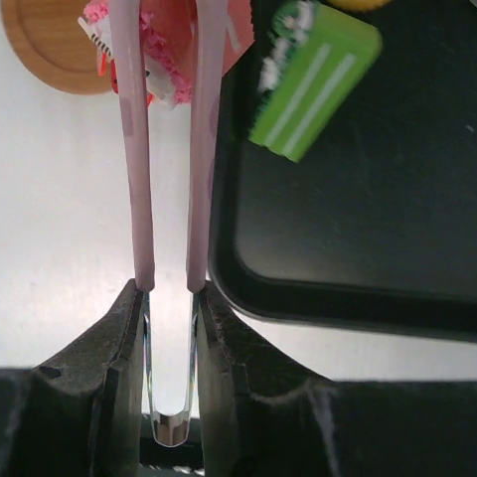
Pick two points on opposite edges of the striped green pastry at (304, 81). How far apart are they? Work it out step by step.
Real span ≈ 4.1 cm
Edges: (264, 63), (344, 99)
Span in pixels = √((344 − 264)² + (99 − 63)²) = 88 px
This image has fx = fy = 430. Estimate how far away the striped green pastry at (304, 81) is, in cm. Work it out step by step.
Distance from the camera = focal length × real span ÷ span in pixels = 430 × 4.1 ÷ 88 = 20.0 cm
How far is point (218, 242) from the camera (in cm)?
24.0
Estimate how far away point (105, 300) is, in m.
0.271
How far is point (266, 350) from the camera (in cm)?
8.7
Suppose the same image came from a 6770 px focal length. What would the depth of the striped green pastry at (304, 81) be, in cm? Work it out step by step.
Distance from the camera = focal length × real span ÷ span in pixels = 6770 × 4.1 ÷ 88 = 315.4 cm
